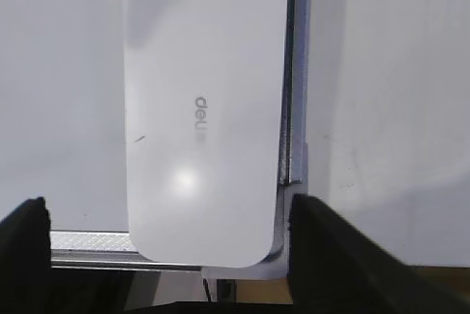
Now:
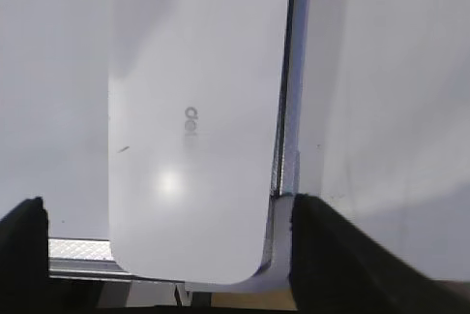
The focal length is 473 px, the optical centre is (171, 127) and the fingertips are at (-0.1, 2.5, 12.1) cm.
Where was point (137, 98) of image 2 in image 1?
[150, 91]
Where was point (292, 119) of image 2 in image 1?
[298, 110]
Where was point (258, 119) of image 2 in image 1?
[263, 107]
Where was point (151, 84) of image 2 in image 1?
[162, 78]
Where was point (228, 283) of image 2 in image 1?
[241, 266]
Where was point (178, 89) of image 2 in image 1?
[187, 81]
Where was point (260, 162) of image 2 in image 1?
[267, 147]
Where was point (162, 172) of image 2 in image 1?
[176, 163]
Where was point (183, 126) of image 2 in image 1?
[193, 115]
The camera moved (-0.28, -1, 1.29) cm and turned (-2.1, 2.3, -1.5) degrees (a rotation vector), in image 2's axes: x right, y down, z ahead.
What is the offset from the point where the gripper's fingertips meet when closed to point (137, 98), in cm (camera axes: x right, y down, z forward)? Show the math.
Match in image 1: (150, 91)
Lens distortion: small
Without the rotation = (150, 91) rotated by (2.1, -2.3, 1.5) degrees = (132, 73)
Parallax in y = 73 - 98 = -25 px
Pixels from centre = 73 - 127 = -54 px
Depth = (focal length * move down - pixels from centre * move ahead) / parallax = (473 * (-1) - (-54) * 1.29) / (-25) = (-473 - (-69.66)) / (-25) = -403.34 / (-25) = 16.1 cm
Right of the camera = (x - centre x) * depth / focal length = (137 - 171) * 16.1 / 473 = -1.2 cm
Down from the camera = (y - centre y) * depth / focal length = (98 - 127) * 16.1 / 473 = -1.0 cm
Offset = (right, down, depth) - fingertips = (-1.2, -1.0, 16.1) - (-0.1, 2.5, 12.1) = (-1.1, -3.5, 4.0) cm
Between the fingers? no
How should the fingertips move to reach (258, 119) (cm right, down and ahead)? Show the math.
Match in image 1: (263, 107)
Lens distortion: small
Without the rotation = (263, 107) rotated by (2.1, -2.3, 1.5) degrees = (244, 92)
Parallax in y = 92 - 119 = -27 px
Pixels from centre = 92 - 127 = -35 px
Depth = (focal length * move down - pixels from centre * move ahead) / parallax = (473 * (-1) - (-35) * 1.29) / (-27) = (-473 - (-45.15)) / (-27) = -427.85 / (-27) = 15.8 cm
Right of the camera = (x - centre x) * depth / focal length = (258 - 171) * 15.8 / 473 = 2.9 cm
Down from the camera = (y - centre y) * depth / focal length = (119 - 127) * 15.8 / 473 = -0.3 cm
Offset = (right, down, depth) - fingertips = (2.9, -0.3, 15.8) - (-0.1, 2.5, 12.1) = (3.0, -2.8, 3.7) cm
Between the fingers? no
